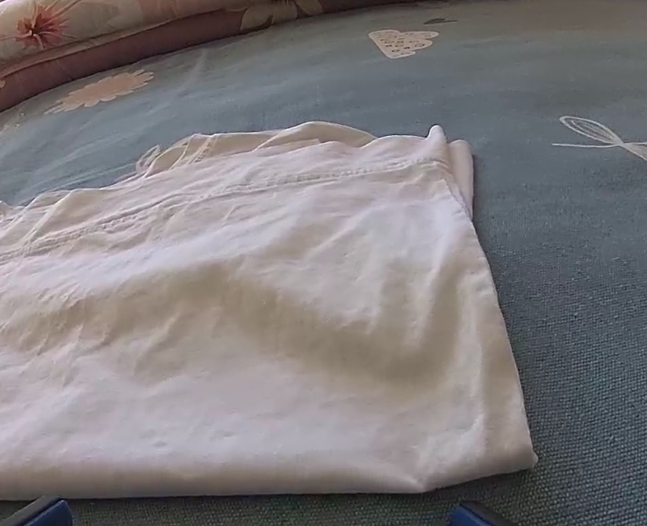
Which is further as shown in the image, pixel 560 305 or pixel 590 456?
pixel 560 305

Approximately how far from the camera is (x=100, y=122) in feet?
1.835

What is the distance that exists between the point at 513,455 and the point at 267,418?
77 millimetres

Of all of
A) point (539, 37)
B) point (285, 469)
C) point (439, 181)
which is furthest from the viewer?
point (539, 37)

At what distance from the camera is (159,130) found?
0.480 m

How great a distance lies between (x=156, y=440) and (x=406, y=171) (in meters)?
0.178

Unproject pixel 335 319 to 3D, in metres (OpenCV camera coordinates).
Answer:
(0.004, 0.019, 0.202)

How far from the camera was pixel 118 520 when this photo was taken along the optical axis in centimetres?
15.6

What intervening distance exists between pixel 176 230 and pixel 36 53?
0.723 metres

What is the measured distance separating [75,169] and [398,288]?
0.347 metres

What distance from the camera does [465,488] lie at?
0.147 m

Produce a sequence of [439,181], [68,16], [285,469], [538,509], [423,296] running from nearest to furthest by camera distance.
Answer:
[538,509]
[285,469]
[423,296]
[439,181]
[68,16]

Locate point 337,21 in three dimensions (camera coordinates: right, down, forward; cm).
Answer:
(2.5, -33.0, 75.0)

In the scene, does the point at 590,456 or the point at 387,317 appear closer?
the point at 590,456

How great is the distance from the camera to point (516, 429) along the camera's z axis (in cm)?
15.1

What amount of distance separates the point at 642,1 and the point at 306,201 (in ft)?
2.326

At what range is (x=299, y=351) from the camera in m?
0.200

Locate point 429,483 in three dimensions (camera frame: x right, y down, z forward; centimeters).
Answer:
(3.0, 5.9, 14.9)

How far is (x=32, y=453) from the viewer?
0.174 m

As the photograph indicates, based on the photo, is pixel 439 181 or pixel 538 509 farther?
pixel 439 181

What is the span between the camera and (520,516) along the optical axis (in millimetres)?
137

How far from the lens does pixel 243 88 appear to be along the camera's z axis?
52.7 centimetres

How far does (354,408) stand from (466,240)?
0.076 meters
